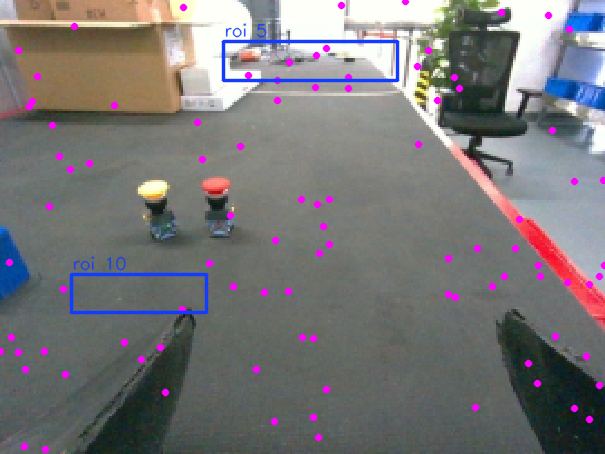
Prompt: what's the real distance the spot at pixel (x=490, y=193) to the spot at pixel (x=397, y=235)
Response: It comes to 256 millimeters.

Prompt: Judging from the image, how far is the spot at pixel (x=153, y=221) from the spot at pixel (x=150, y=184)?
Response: 50 millimeters or so.

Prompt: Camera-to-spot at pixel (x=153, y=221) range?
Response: Close to 518 millimeters.

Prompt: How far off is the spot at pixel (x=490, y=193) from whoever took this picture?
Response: About 702 millimeters.

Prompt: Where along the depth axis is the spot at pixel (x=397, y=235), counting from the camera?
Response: The depth is 567 millimeters.

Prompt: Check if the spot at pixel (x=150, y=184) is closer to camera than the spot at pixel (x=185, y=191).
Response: yes

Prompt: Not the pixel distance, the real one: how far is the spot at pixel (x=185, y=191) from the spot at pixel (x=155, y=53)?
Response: I get 615 millimeters.

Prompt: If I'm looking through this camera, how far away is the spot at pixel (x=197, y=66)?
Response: Around 1163 millimeters.

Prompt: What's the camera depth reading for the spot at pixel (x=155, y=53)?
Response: Its depth is about 1069 millimeters.

